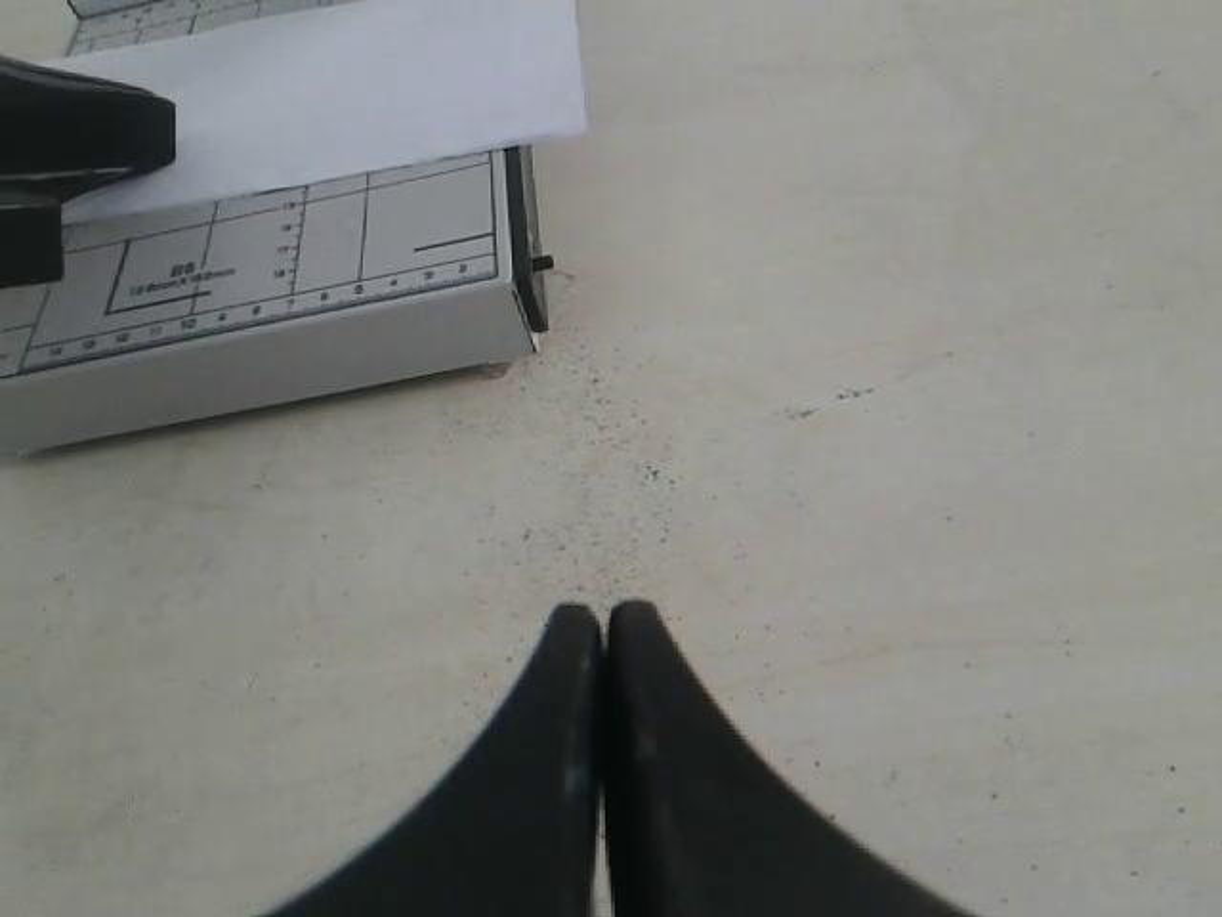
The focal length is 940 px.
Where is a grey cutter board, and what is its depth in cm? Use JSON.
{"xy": [188, 314], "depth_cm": 27.1}
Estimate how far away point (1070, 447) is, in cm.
23.6
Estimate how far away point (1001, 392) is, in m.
0.25
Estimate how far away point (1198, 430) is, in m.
0.23
